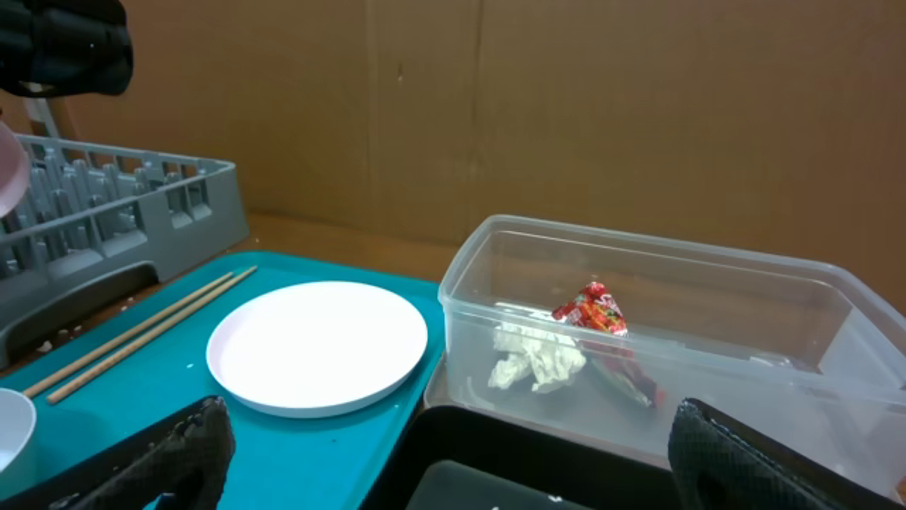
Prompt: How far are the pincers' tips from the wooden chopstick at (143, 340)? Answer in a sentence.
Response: The gap from the gripper tips to the wooden chopstick at (143, 340) is around 0.418m.

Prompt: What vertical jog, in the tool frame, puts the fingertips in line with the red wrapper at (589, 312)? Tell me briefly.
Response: It's 0.154m down.

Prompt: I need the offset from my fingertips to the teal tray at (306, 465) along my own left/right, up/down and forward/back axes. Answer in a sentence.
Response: From the current fingertip position, the teal tray at (306, 465) is reached by moving 0.096m left, 0.183m down and 0.145m forward.

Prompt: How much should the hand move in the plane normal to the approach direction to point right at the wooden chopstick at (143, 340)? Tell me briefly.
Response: You'd move 0.276m left and 0.170m down.

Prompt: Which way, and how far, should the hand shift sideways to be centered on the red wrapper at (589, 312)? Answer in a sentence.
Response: The lateral shift required before the jaws line up with the red wrapper at (589, 312) is 0.127m right.

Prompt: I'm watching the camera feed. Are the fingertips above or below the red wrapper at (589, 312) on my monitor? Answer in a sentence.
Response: In the picture, the fingertips are below the red wrapper at (589, 312).

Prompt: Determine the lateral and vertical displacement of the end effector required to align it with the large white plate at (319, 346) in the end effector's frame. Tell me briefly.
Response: It's 0.119m left and 0.178m down in the gripper's frame.

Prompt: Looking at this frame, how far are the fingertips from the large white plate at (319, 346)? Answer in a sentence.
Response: Measured from the fingertips, the large white plate at (319, 346) is 0.345m away.

